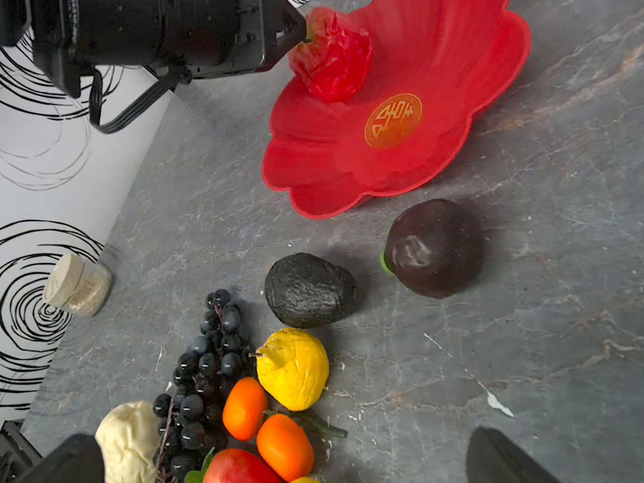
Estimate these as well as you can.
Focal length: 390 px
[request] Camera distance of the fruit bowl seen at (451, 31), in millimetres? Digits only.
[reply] 369
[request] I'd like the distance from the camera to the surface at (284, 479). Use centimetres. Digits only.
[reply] 28.2
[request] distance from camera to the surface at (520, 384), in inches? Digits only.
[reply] 9.4
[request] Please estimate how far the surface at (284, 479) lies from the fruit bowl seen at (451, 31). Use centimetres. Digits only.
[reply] 37.9
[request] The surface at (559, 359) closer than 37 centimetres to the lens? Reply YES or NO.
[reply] YES
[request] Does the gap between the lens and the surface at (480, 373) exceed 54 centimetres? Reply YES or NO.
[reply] NO
